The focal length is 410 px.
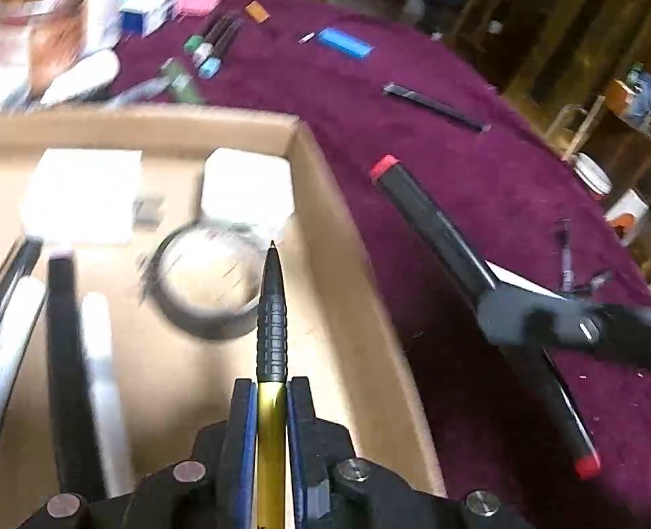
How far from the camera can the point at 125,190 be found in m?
0.18

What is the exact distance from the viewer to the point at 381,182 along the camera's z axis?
14.8 cm

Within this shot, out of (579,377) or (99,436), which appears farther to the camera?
(579,377)

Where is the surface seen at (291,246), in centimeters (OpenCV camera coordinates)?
(-1.9, -1.0, 22.7)

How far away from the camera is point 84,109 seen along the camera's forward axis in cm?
19.3

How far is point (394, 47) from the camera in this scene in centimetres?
59.2

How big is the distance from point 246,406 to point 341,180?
0.22 metres

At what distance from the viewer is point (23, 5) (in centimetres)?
18.2

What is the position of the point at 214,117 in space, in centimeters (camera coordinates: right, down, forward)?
(-6.2, -8.6, 22.2)

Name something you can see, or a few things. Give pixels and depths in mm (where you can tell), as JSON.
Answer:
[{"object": "black grip", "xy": [270, 366], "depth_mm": 115}, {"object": "cardboard tray", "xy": [340, 207]}, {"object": "black stick", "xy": [435, 107], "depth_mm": 453}, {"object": "purple cloth", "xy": [507, 166], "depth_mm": 444}]

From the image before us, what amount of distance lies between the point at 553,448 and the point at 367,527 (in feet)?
0.71

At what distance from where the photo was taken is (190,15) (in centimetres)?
42.5

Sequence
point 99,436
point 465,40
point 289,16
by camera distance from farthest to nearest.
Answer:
point 465,40, point 289,16, point 99,436

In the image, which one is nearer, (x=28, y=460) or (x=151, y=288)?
(x=28, y=460)

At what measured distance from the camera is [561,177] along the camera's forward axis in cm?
50.5

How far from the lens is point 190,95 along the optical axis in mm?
291

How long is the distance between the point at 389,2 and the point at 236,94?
507.2 centimetres

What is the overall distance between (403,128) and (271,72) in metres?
0.14
